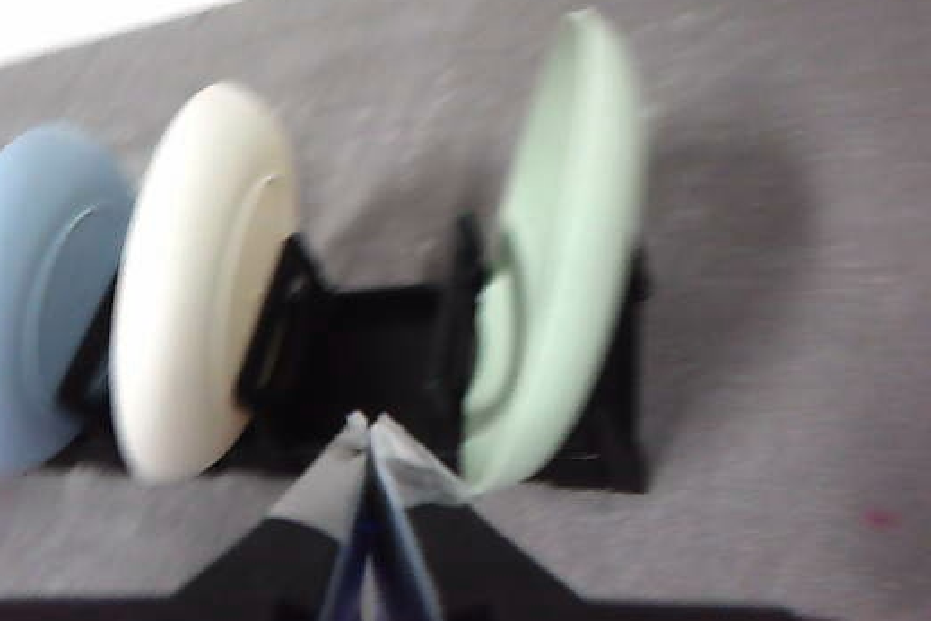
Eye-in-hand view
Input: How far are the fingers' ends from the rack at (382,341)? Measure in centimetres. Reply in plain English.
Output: 34.4 centimeters, roughly.
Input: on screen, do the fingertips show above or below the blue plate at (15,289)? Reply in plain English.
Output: In the picture, the fingertips are below the blue plate at (15,289).
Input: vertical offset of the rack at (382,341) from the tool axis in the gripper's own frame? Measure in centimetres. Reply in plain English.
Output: The up/down offset of the rack at (382,341) from the tool axis, in the gripper's own frame, is 12.7 centimeters down.
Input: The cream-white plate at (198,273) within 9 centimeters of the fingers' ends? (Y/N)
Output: N
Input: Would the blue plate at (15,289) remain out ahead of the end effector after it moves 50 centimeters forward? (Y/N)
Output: N
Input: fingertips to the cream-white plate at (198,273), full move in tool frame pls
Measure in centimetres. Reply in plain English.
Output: You'd move 7.0 centimeters to the left, 4.0 centimeters down and 19.9 centimeters forward.
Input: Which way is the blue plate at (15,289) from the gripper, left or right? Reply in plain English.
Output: The answer is left.
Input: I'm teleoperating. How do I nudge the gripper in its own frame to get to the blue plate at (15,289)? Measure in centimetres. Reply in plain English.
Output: In the end effector's own frame, reaching the blue plate at (15,289) takes a move of 17.5 centimeters to the left, 7.3 centimeters down and 26.7 centimeters forward.
